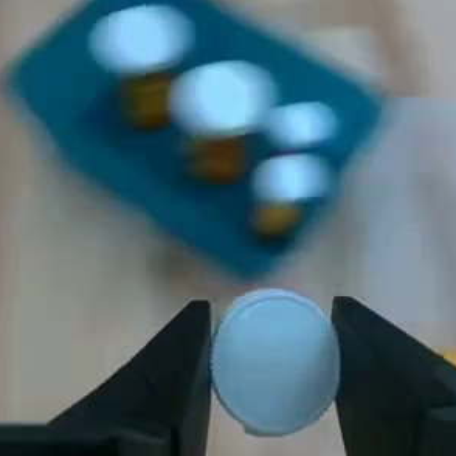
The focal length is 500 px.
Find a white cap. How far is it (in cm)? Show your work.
Pixel: (276, 349)
Endpoints: (275, 290), (275, 435)
Size in pixels = 435 - 290 = 145 px
Actual size ≈ 2.7 cm
Depth = focal length · actual size / size in pixels = 500 · 2.7 / 145 = 9.3 cm
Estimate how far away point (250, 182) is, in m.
0.328
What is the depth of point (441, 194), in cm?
33.8
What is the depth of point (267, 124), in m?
0.285
